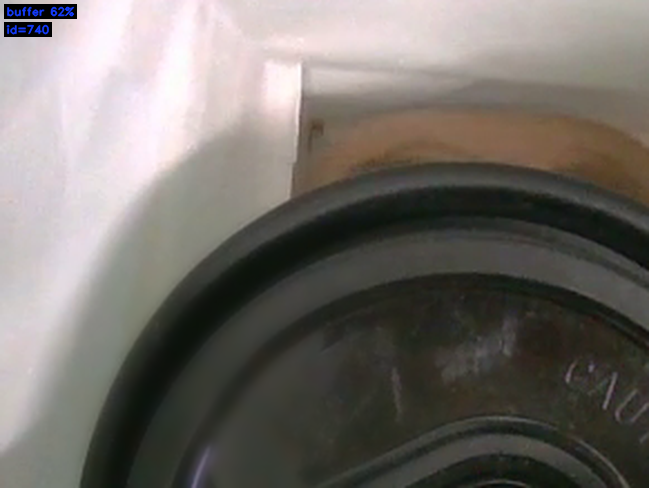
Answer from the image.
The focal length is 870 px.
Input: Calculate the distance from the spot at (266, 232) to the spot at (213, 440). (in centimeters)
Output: 2.2
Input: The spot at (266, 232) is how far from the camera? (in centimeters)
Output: 9.4
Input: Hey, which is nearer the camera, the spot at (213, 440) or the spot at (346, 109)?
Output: spot at (213, 440)
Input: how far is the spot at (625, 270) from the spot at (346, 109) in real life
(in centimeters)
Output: 13.4
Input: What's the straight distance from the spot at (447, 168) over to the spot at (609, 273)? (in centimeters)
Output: 2.1
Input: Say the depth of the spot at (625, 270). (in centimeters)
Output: 8.2
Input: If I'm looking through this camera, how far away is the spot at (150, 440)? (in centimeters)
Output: 8.6
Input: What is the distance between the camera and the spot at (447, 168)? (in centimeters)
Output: 9.1
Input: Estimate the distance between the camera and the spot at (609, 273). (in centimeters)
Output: 8.1
